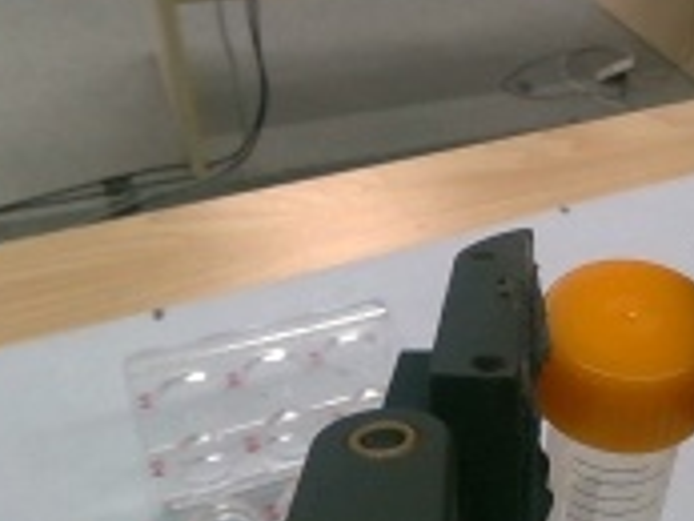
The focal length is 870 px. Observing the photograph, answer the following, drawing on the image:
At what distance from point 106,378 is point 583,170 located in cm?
28.6

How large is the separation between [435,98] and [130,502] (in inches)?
67.33

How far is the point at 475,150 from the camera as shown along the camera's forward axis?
0.522 m

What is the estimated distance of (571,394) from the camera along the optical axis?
0.094m

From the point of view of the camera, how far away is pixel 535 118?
186.9 centimetres

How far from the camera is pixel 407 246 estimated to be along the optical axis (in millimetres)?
454

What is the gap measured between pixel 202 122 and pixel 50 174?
29.8cm

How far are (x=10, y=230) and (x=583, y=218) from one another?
4.468 ft

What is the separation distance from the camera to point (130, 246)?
1.524ft

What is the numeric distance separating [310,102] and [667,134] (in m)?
1.466

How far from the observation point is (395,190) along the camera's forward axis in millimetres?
494

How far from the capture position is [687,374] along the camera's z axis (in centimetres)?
9.1

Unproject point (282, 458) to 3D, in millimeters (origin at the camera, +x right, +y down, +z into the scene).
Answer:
(-16, 53, 239)

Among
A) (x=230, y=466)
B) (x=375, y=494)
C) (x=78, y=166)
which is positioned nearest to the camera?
(x=375, y=494)

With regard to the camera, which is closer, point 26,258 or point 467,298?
point 467,298

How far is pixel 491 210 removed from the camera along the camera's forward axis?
474 millimetres

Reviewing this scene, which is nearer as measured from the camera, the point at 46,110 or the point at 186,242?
the point at 186,242

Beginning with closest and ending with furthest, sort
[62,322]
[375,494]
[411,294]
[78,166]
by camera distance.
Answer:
[375,494]
[411,294]
[62,322]
[78,166]

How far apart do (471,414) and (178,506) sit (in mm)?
168

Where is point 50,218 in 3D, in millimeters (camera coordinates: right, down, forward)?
(-495, -70, 1642)

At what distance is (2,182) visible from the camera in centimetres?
174.2

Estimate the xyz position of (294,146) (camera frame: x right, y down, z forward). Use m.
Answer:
(-0.093, -0.226, 1.799)

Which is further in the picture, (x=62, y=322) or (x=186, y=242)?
(x=186, y=242)
